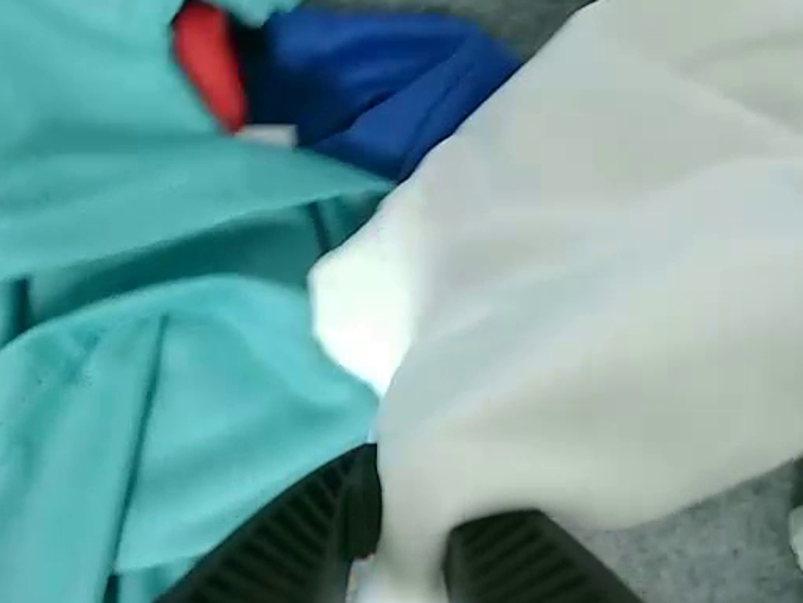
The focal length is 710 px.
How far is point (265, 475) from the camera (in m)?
0.18
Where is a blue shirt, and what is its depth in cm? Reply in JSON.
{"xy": [377, 81], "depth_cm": 20.3}
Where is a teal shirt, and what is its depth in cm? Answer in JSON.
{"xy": [93, 357], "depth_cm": 16.9}
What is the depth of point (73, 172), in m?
0.16
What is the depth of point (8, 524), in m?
0.17
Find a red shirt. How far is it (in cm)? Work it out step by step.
Location: (213, 59)
Endpoints: (184, 72), (239, 59)
Size in pixels = sqrt((239 - 184)^2 + (72 - 59)^2) = 57 px
Physical size: about 1.4 cm
Distance from the camera = focal length * physical size / size in pixels = 710 * 1.4 / 57 = 17.4 cm
